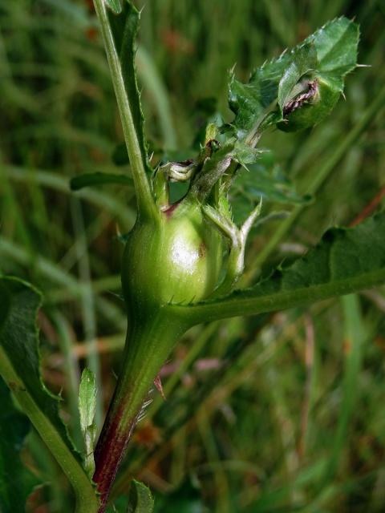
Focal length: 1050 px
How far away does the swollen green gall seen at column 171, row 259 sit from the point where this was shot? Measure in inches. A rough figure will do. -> 7 inches.
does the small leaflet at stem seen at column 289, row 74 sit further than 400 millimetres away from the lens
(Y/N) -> N.
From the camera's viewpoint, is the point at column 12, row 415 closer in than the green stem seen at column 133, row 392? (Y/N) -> N.
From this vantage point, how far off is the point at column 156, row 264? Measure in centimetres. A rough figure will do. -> 18 centimetres.
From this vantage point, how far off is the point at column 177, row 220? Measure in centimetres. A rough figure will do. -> 18 centimetres.
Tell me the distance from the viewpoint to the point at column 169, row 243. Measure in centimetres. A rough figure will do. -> 18 centimetres.
